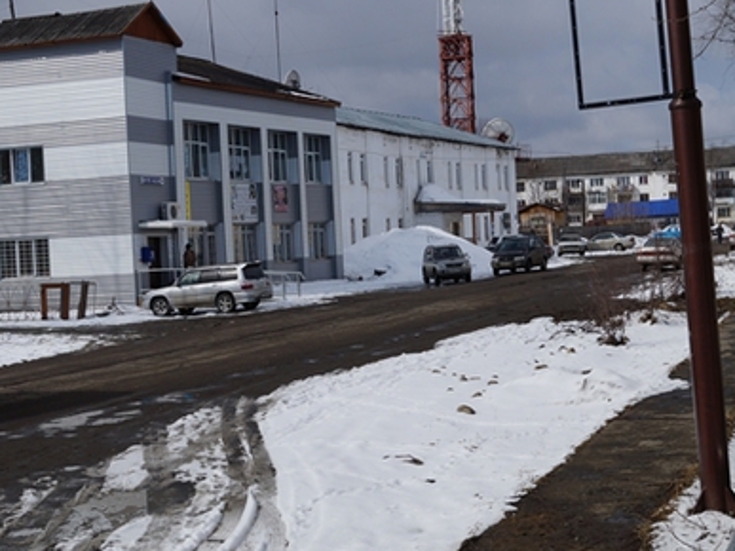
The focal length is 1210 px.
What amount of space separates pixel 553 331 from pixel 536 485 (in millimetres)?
13738

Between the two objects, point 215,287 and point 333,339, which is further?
point 215,287

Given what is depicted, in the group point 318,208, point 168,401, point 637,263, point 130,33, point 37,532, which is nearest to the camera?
point 37,532

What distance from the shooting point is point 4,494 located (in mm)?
10328

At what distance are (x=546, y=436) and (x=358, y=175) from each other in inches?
2276

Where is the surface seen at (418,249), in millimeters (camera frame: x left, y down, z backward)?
(-2724, -1362, -64442)

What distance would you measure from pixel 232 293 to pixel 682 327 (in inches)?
802

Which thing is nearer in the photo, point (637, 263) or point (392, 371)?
point (392, 371)

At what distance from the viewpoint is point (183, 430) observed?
13.5 metres

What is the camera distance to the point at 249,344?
24.9m

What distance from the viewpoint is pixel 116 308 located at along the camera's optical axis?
43.2 metres

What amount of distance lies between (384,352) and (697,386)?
542 inches

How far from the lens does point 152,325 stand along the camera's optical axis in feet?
116

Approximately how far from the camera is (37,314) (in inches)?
1744

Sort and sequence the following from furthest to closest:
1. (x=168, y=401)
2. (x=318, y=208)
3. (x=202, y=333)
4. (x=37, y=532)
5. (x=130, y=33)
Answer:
(x=318, y=208) → (x=130, y=33) → (x=202, y=333) → (x=168, y=401) → (x=37, y=532)

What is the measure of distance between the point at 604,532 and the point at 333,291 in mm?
42060

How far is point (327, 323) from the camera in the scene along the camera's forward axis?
29.4 m

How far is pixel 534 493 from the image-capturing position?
8781 millimetres

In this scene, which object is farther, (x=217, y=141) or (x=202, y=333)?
(x=217, y=141)

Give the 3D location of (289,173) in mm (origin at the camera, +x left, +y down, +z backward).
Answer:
(3676, -4802, -57515)

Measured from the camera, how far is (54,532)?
877 centimetres

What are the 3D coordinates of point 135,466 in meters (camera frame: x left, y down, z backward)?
(2.16, 1.78, -11.40)

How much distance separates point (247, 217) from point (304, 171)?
18.9 feet
